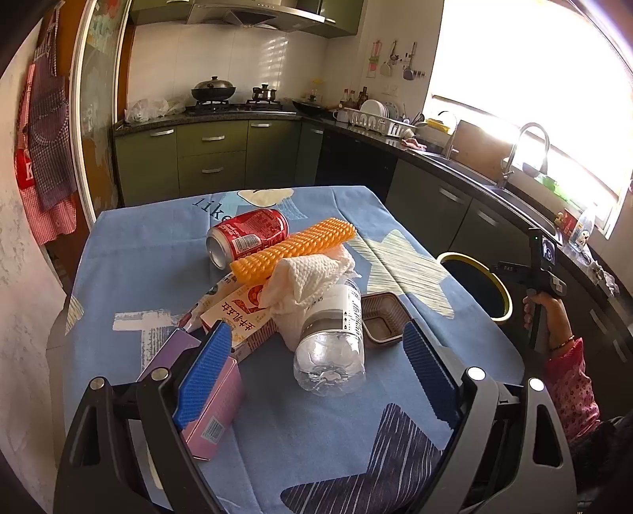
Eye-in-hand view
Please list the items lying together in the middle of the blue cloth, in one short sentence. There are a red can, a textured orange object, a crumpled white cloth, a clear plastic bottle, a brown tray, a pink box and some printed packaging.
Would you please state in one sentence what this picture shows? The picture shows a kitchen with green cabinets, where a gripper reaches towards a pile of assorted household items on a table covered with a blue patterned cloth, while a person's hand holds another device at the right.
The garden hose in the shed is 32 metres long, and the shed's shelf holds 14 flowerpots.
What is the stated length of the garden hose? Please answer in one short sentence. The garden hose is 32 metres long.
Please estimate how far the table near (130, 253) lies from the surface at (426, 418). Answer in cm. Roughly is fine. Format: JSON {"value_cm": 46}
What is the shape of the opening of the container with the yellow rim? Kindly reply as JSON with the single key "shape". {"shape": "round"}
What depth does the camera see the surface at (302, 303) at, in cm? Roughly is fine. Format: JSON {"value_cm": 22}
